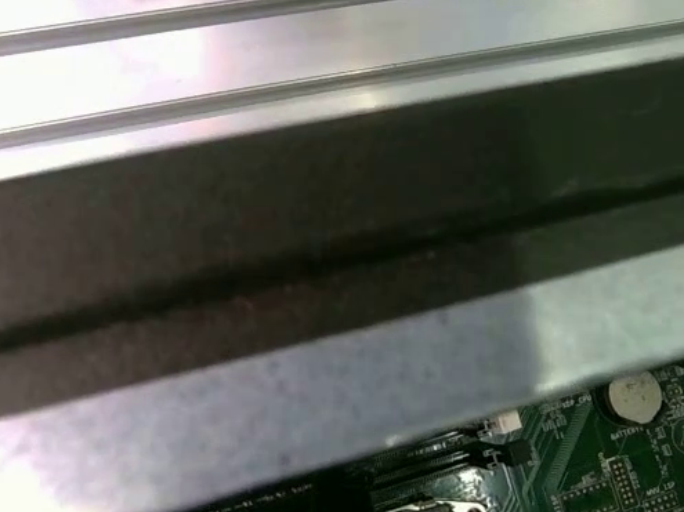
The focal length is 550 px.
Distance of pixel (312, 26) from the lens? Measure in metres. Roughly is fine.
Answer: 0.22
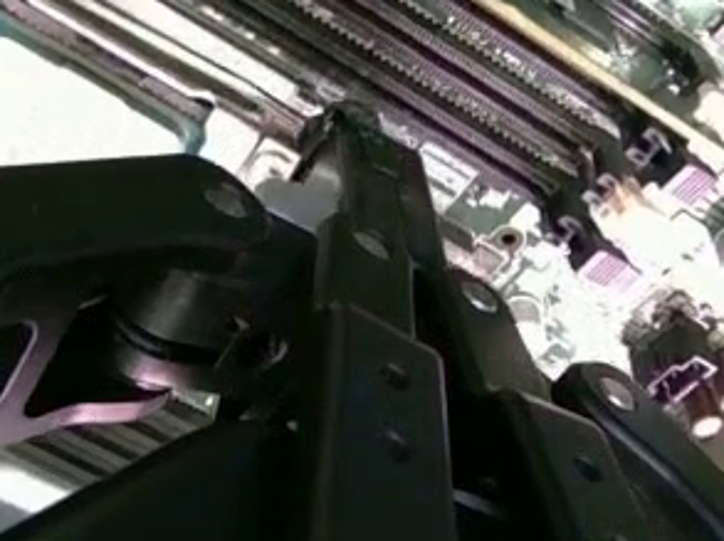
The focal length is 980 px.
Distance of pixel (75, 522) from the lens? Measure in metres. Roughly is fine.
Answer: 0.07
